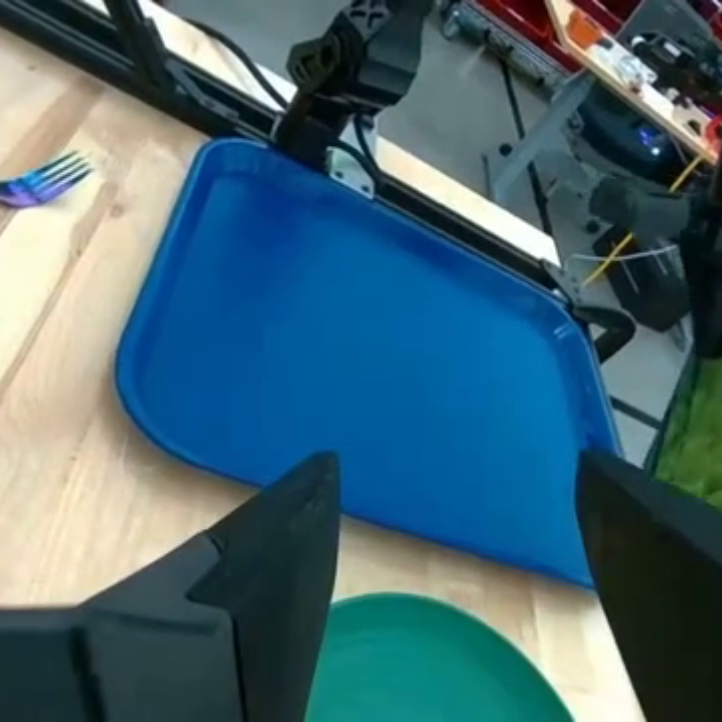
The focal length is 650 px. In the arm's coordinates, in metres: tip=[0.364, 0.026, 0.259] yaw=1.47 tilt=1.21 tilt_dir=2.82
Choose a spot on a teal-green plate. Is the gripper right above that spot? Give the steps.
Teal-green plate: pixel (420, 664)
Spot straight below the gripper: below the picture
Offset right in the picture ≈ 0.152 m
Offset up in the picture ≈ 0.082 m
Picture right, in the arm's axes = (cos(yaw), sin(yaw)) = (cos(1.47), sin(1.47)) = (0.101, 0.995)
Picture up, in the arm's axes = (-sin(yaw), cos(yaw)) = (-0.995, 0.101)
Move = offset right × picture right + offset up × picture up = 0.152 × (0.101, 0.995) + 0.082 × (-0.995, 0.101) = (-0.066, 0.160) m
New position = tip + move = (0.364, 0.026) + (-0.066, 0.160) = (0.298, 0.186) m
Distance to move = √((-0.066)² + 0.160²) = 0.173 m
Lined up (within 0.02 m)? 0.173 ≥ 0.02, so no
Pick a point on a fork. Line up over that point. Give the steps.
Fork: pixel (33, 189)
Spot straight below the gripper: below the picture
Offset right in the picture ≈ -0.155 m
Offset up in the picture ≈ 0.324 m
Picture right, in the arm's axes = (cos(yaw), sin(yaw)) = (cos(1.47), sin(1.47)) = (0.101, 0.995)
Picture up, in the arm's axes = (-sin(yaw), cos(yaw)) = (-0.995, 0.101)
Move = offset right × picture right + offset up × picture up = -0.155 × (0.101, 0.995) + 0.324 × (-0.995, 0.101) = (-0.338, -0.122) m
New position = tip + move = (0.364, 0.026) + (-0.338, -0.122) = (0.026, -0.096) m
Distance to move = √((-0.338)² + (-0.122)²) = 0.359 m
Lined up before moving (within 0.02 m)? 0.359 ≥ 0.02, so no
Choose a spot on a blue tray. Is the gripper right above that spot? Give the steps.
Blue tray: pixel (331, 333)
Spot straight below the gripper: below the picture
Offset right in the picture ≈ 0.072 m
Offset up in the picture ≈ 0.317 m
Picture right, in the arm's axes = (cos(yaw), sin(yaw)) = (cos(1.47), sin(1.47)) = (0.101, 0.995)
Picture up, in the arm's axes = (-sin(yaw), cos(yaw)) = (-0.995, 0.101)
Move = offset right × picture right + offset up × picture up = 0.072 × (0.101, 0.995) + 0.317 × (-0.995, 0.101) = (-0.308, 0.104) m
New position = tip + move = (0.364, 0.026) + (-0.308, 0.104) = (0.056, 0.130) m
Distance to move = √((-0.308)² + 0.104²) = 0.325 m
Lined up (within 0.02 m)? 0.325 ≥ 0.02, so no
